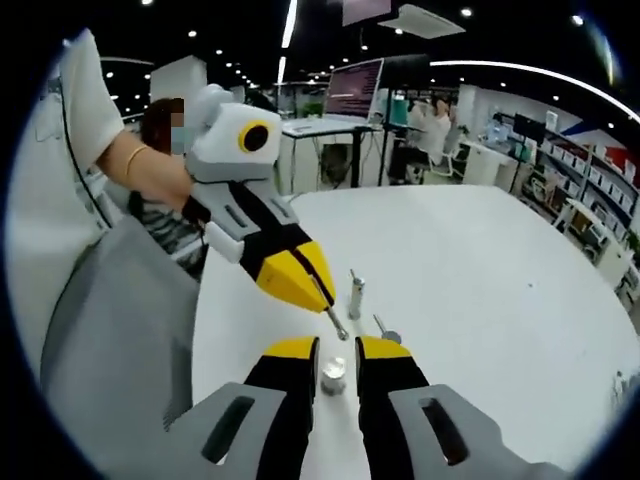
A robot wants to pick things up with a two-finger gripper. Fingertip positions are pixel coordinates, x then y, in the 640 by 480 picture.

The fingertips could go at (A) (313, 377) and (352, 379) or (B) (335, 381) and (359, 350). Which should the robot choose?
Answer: A

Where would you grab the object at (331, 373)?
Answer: [[311, 374], [354, 379]]

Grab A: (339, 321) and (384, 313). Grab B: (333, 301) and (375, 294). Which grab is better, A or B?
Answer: B

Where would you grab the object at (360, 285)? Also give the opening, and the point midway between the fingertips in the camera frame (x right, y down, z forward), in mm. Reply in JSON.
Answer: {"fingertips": [[340, 296], [370, 301]], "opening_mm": 36, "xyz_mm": [30, 65, 243]}

